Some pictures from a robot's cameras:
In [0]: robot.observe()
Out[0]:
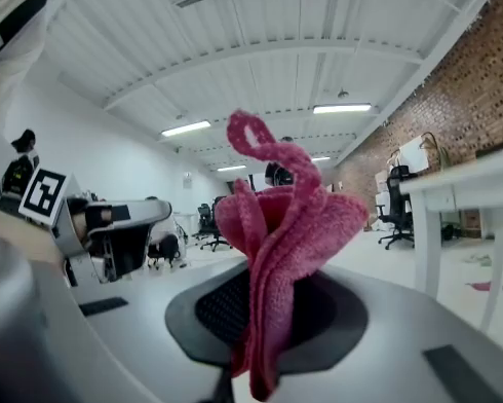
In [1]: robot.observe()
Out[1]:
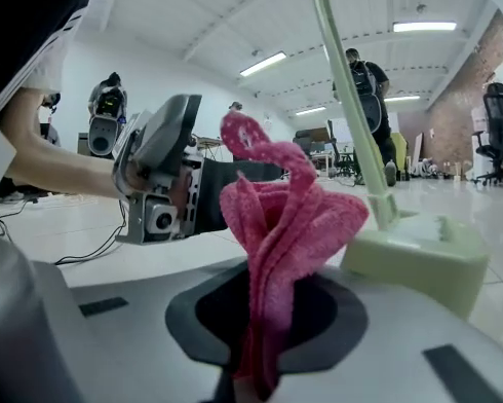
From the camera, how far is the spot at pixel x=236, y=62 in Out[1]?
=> 9.6 feet.
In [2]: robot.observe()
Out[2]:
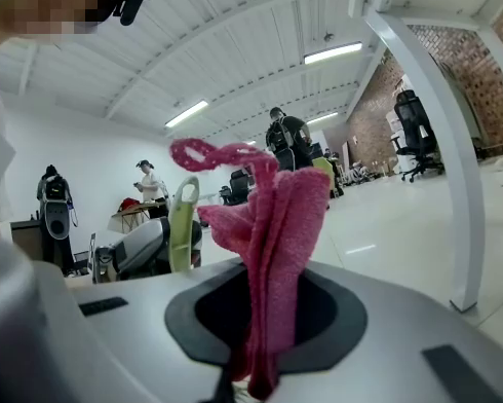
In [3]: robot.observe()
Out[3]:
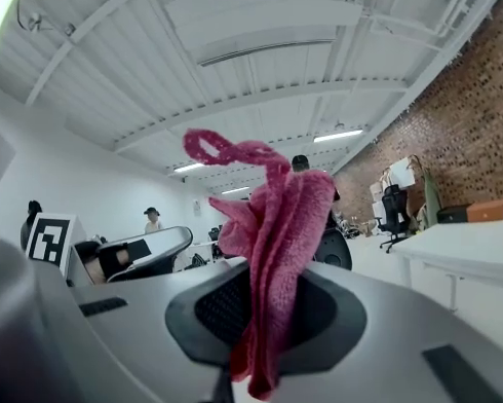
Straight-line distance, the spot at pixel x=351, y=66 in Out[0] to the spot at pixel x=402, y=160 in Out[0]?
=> 5.9 feet.
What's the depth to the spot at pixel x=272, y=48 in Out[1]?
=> 7.9 feet.
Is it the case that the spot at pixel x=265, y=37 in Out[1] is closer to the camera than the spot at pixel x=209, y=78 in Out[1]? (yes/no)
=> Yes.
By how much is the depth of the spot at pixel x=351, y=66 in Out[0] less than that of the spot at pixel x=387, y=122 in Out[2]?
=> 3.3 feet.
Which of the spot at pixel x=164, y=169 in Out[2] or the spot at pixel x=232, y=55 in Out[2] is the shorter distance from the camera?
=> The spot at pixel x=232, y=55 in Out[2].
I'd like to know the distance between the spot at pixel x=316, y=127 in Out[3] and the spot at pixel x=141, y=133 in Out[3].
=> 12.2 feet.
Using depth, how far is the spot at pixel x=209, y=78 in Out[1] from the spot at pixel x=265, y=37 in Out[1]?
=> 5.6 feet.
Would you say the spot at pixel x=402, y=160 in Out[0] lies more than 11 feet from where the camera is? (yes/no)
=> No.
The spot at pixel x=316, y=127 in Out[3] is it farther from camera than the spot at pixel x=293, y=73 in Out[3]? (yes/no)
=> Yes.
